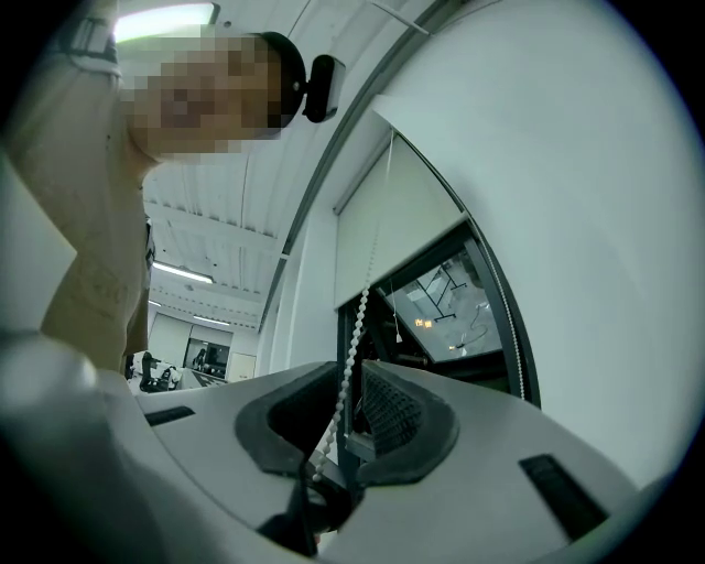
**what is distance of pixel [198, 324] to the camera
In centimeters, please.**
Close to 481.8 cm.

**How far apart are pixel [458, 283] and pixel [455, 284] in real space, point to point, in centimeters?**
Roughly 6.7 cm.

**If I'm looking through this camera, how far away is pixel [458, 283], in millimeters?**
The depth is 2861 mm.

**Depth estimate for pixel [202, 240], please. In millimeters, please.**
1948 mm, roughly.

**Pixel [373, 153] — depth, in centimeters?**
Maybe 91.1 cm.

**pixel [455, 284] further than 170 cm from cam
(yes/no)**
Yes.

